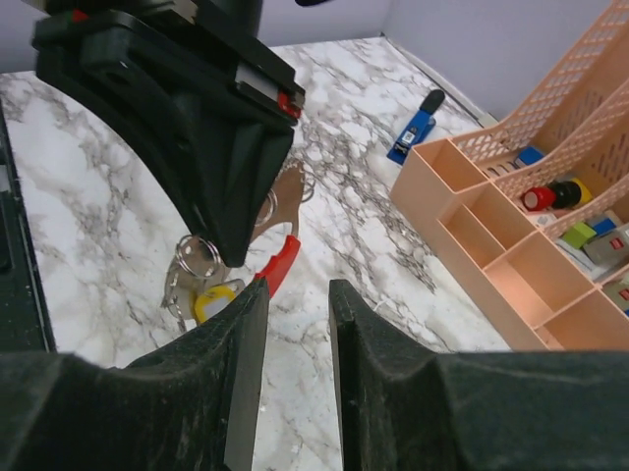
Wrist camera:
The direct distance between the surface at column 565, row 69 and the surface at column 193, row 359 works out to 24 in.
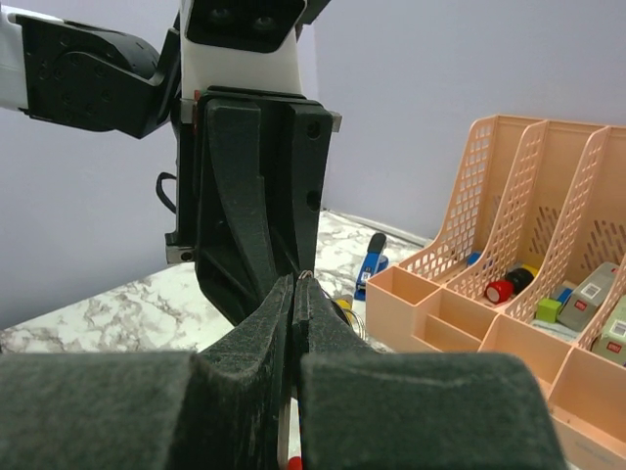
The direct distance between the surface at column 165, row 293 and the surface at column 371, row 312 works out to 15 in.
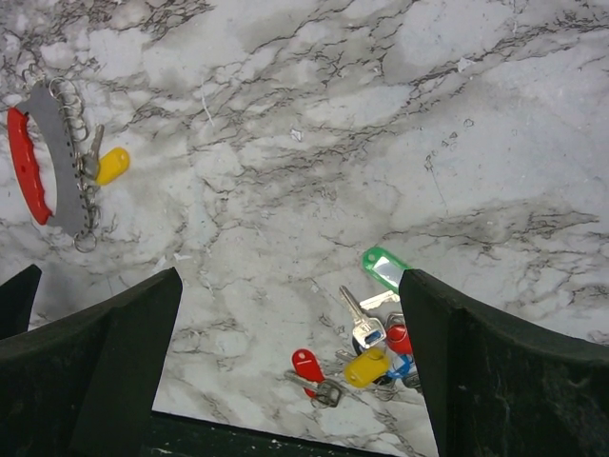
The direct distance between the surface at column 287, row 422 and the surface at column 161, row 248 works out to 8 in.
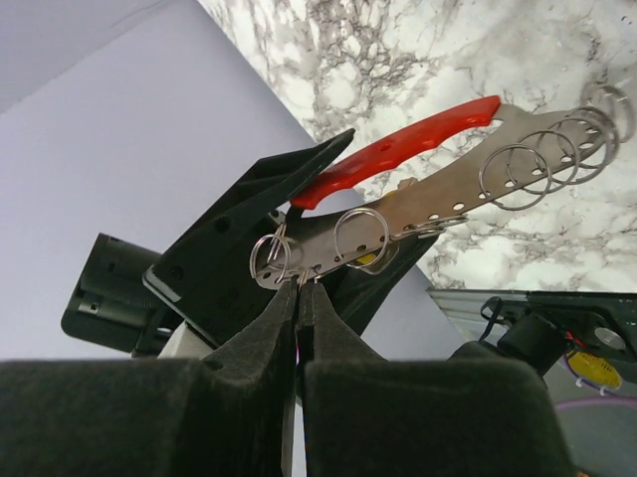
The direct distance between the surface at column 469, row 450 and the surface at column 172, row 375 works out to 1 in.
